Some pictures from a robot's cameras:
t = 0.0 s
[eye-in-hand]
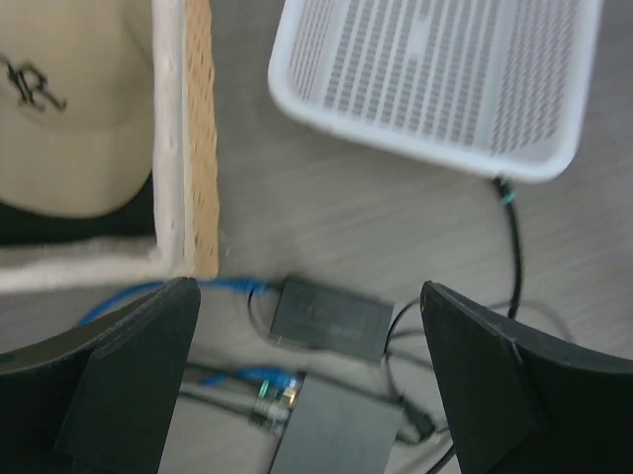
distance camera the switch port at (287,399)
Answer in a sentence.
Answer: The z-distance from the camera to the switch port at (287,399) is 14.5 in.
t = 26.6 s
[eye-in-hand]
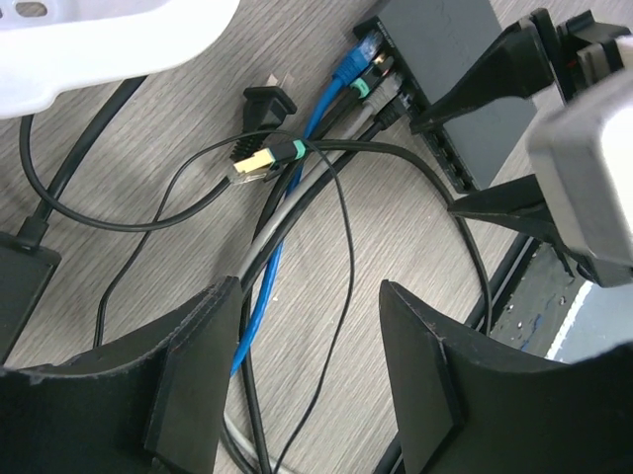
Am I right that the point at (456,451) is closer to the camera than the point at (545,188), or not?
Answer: Yep
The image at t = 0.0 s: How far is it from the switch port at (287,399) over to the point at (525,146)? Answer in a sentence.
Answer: In the real scene, the switch port at (287,399) and the point at (525,146) are separated by 13.0 in, point to point.
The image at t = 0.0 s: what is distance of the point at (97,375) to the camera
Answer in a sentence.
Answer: Looking through the camera, the point at (97,375) is about 3.2 in away.
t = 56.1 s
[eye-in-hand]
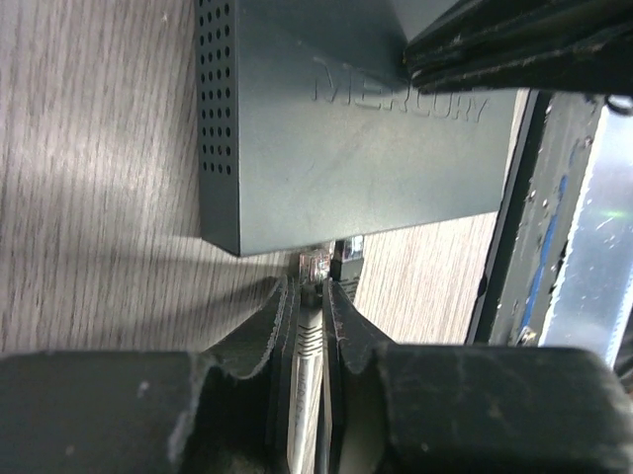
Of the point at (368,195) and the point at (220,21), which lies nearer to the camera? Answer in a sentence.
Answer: Of the two, the point at (368,195) and the point at (220,21), the one nearest the camera is the point at (220,21).
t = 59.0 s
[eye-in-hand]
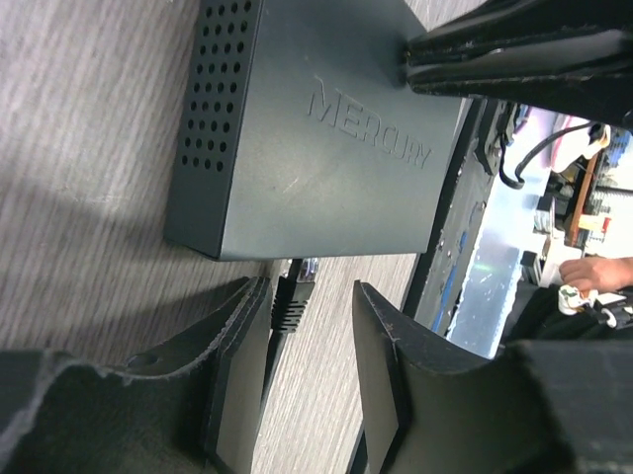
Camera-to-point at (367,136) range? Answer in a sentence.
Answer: The z-distance from the camera to the point at (367,136) is 5.7 in.
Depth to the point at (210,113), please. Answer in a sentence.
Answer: From the viewpoint of this photo, the point at (210,113) is 4.0 in away.
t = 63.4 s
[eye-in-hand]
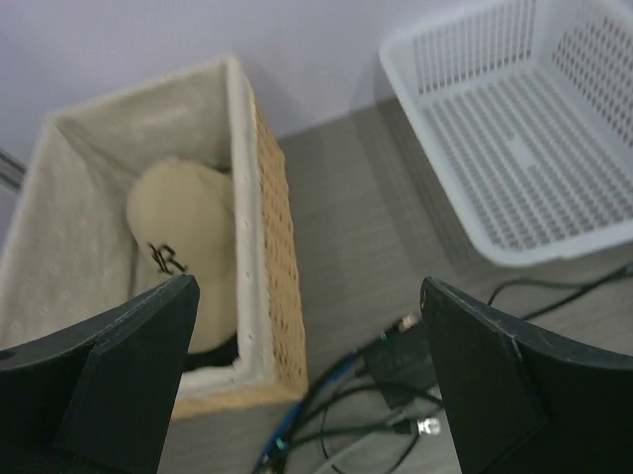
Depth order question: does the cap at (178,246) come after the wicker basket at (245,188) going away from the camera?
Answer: Yep
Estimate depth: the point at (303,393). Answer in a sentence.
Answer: Along the camera's viewing axis, the point at (303,393) is 15.8 in out.
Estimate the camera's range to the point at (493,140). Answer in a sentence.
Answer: The distance from the camera to the point at (493,140) is 19.8 in.
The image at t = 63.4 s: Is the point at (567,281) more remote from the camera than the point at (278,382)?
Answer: Yep
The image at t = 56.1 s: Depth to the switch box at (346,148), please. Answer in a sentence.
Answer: In camera coordinates, the switch box at (346,148) has a depth of 4.9 in.
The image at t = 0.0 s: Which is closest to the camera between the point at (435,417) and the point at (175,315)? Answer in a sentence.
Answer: Looking at the point at (435,417) and the point at (175,315), what sits nearer the lens is the point at (175,315).
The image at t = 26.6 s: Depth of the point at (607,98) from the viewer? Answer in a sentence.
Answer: The point at (607,98) has a depth from the camera of 3.9 in.
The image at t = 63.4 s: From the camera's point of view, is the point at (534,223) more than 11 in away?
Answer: Yep
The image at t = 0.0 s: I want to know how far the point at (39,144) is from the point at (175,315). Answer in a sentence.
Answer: The 3D distance between the point at (39,144) and the point at (175,315) comes to 15.0 in.
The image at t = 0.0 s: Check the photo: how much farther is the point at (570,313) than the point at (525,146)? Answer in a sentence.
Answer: The extra depth of the point at (570,313) over the point at (525,146) is 2.3 in.
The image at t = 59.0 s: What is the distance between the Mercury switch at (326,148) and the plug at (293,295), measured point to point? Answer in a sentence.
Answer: The actual distance between the Mercury switch at (326,148) and the plug at (293,295) is close to 2.2 in.
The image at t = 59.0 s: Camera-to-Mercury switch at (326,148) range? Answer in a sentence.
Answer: The z-distance from the camera to the Mercury switch at (326,148) is 5.0 in.
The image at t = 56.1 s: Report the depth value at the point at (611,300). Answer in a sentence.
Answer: Looking through the camera, the point at (611,300) is about 21.7 in away.
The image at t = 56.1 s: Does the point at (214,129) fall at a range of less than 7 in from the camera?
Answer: Yep
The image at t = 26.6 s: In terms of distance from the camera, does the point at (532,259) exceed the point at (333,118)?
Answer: Yep
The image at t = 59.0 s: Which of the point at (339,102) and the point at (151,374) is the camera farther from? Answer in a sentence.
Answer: Of the point at (339,102) and the point at (151,374), the one with the larger depth is the point at (339,102).
